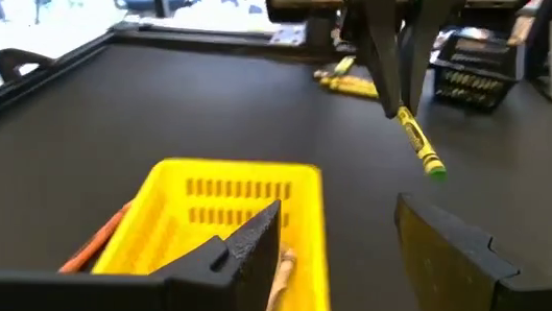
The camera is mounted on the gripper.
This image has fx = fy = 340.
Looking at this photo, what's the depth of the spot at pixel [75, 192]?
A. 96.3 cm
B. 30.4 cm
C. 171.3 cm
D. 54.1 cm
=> B
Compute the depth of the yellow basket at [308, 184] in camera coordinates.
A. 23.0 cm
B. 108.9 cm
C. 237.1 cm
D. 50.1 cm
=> A
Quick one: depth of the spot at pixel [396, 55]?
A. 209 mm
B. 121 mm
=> A
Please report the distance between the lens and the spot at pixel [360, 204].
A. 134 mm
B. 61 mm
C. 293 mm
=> C
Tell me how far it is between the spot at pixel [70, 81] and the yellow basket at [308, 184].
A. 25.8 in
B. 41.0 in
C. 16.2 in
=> C
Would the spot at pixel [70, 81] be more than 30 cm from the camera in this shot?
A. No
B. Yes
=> B
